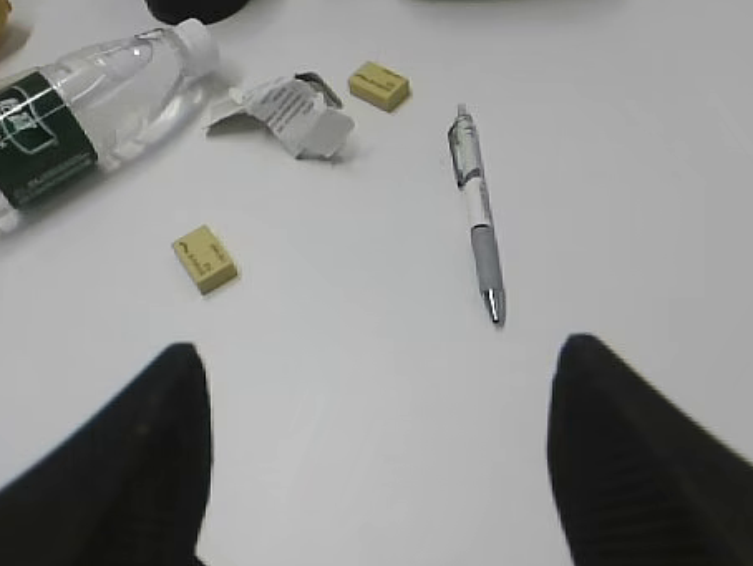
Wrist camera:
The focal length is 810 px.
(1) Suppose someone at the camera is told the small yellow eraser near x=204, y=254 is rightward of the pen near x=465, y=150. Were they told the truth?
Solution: No.
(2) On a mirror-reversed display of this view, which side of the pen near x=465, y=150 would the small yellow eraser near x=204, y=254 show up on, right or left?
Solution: Right.
